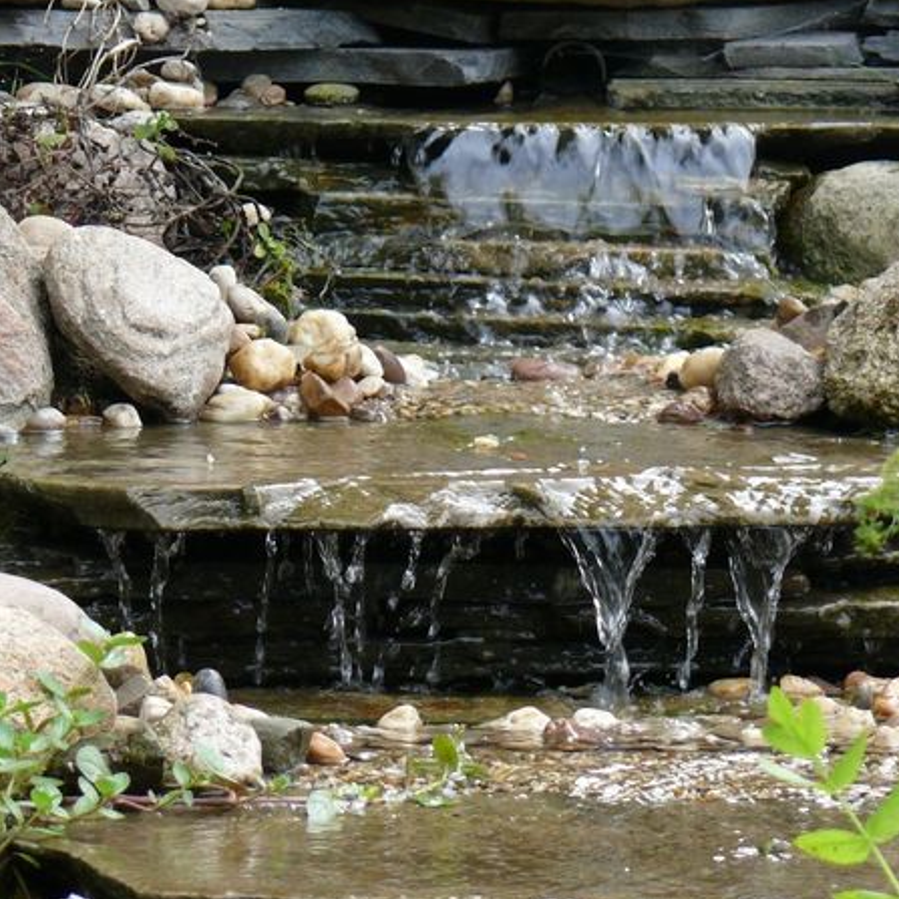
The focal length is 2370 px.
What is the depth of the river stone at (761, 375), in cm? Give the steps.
Edge pixels: (713, 377), (822, 377)
Physical span ≈ 28.4 cm
Span in the image = 822 − 713 = 109 px
Distance = focal length × physical span ÷ span in the image = 2370 × 28.4 ÷ 109 = 617.5 cm
